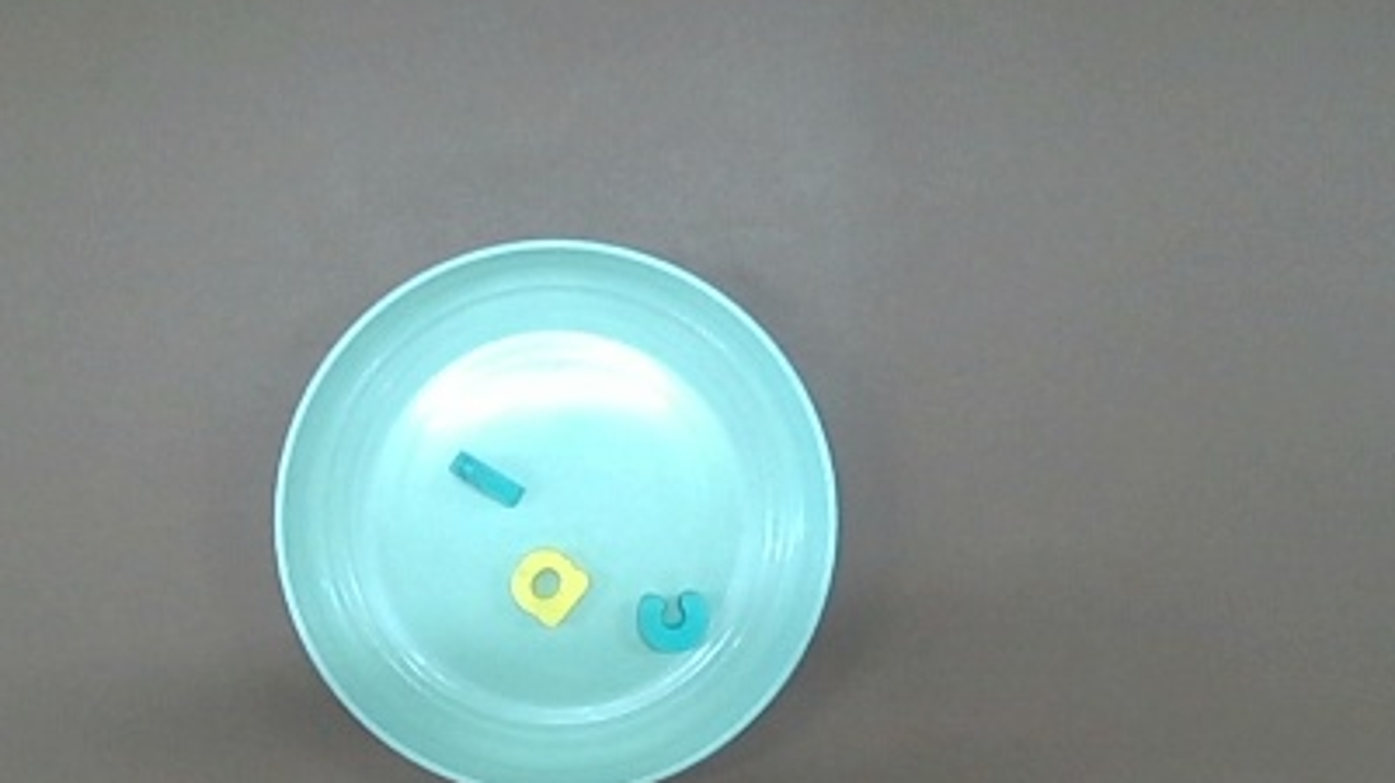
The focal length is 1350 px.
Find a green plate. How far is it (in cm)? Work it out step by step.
Location: (554, 436)
Edges: (276, 520), (836, 520)
Size in the image = 836 - 276 = 560 px
Actual size ~ 19.7 cm
Distance = focal length * actual size / size in the image = 1350 * 19.7 / 560 = 47.5 cm
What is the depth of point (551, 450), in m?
0.49
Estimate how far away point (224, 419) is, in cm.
49.7
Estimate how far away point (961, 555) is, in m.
0.50
